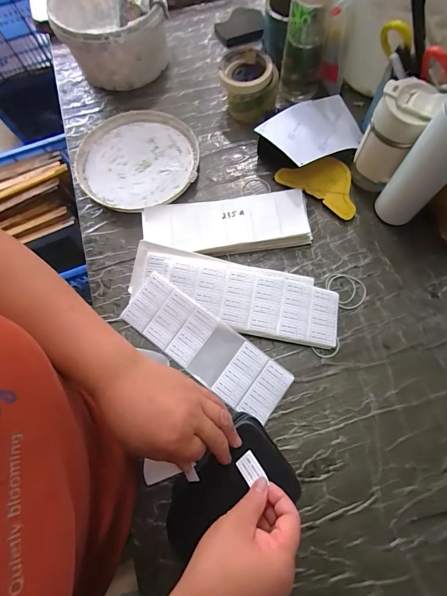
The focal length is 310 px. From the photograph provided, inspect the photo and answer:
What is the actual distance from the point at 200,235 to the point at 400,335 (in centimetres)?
33.1

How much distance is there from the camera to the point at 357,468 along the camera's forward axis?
0.408 metres

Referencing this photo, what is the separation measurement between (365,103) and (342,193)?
22.2cm

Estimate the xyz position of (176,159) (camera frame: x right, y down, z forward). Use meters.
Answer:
(-0.084, -0.255, 0.554)

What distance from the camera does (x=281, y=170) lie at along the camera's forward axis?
0.523m

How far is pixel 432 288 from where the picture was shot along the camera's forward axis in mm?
460

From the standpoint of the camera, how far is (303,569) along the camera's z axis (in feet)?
1.251

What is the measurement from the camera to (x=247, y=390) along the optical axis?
440 mm

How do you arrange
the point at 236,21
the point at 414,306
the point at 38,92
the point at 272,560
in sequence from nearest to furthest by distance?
the point at 272,560 < the point at 414,306 < the point at 236,21 < the point at 38,92

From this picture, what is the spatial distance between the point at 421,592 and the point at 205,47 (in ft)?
3.100

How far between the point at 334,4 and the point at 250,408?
0.615 metres

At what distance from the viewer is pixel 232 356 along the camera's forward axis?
449 millimetres

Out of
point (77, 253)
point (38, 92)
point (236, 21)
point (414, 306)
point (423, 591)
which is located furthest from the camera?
point (38, 92)

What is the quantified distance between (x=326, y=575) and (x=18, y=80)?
1.789 m

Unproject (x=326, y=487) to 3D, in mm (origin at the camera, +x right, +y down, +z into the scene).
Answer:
(129, 232, 404)

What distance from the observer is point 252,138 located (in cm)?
55.6

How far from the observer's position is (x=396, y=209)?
18.16 inches

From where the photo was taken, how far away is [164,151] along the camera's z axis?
560 mm

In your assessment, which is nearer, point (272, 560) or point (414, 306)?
point (272, 560)

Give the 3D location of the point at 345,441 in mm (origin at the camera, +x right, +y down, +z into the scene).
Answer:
(159, 185, 417)

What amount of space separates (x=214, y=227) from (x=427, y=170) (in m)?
0.302

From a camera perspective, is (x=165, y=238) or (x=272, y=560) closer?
(x=272, y=560)

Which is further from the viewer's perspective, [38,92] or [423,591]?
[38,92]
